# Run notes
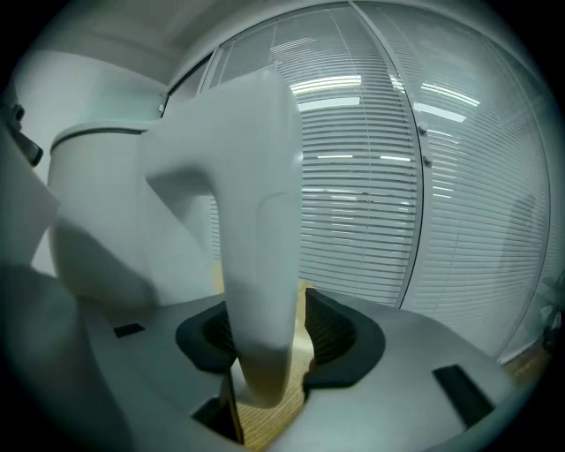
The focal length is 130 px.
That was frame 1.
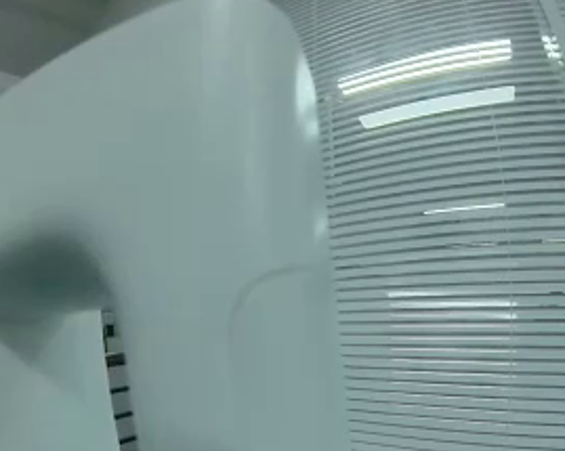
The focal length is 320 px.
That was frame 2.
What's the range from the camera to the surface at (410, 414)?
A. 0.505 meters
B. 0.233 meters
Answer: A. 0.505 meters
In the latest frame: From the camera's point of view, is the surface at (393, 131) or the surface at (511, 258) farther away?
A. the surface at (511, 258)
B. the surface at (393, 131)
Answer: B. the surface at (393, 131)
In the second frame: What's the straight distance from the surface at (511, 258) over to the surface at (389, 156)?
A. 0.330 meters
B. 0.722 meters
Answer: A. 0.330 meters
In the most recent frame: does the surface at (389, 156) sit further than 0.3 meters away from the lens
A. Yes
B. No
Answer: A. Yes
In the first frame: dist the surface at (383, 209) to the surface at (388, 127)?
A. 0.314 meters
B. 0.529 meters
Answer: A. 0.314 meters
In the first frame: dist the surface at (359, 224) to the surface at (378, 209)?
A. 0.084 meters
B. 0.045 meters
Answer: A. 0.084 meters
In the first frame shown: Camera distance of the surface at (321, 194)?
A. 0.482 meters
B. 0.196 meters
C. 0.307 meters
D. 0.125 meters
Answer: A. 0.482 meters
